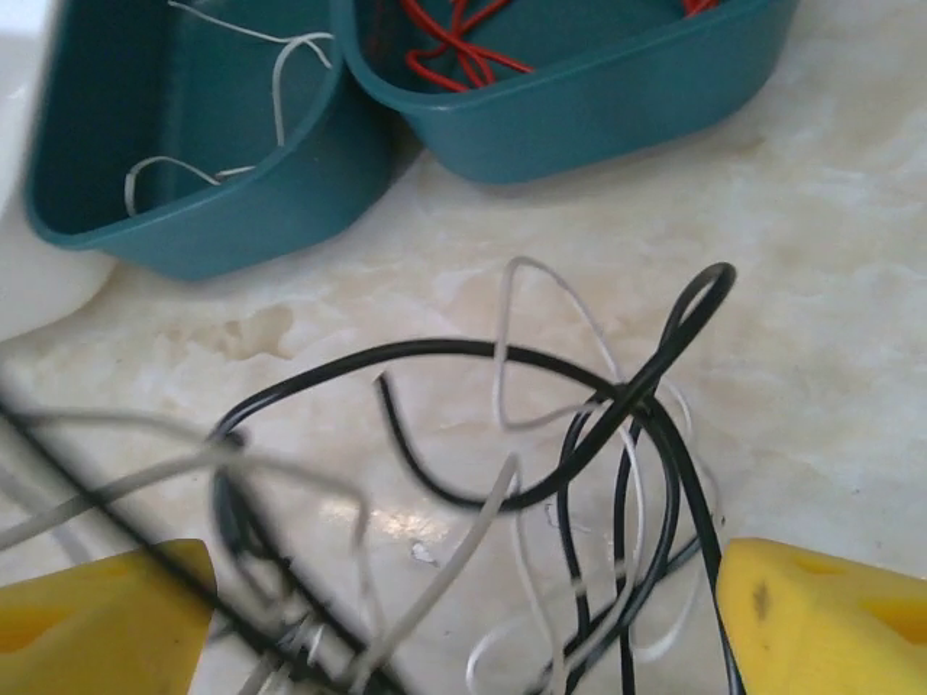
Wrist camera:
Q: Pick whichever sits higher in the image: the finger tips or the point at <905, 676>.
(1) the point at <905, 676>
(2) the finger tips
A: (2) the finger tips
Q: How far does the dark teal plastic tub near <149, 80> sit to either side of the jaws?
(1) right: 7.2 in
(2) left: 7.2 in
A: (2) left: 7.2 in
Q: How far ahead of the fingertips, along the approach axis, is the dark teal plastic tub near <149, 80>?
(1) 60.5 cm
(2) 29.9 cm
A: (2) 29.9 cm
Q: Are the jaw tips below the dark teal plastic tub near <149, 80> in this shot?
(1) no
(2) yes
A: (2) yes
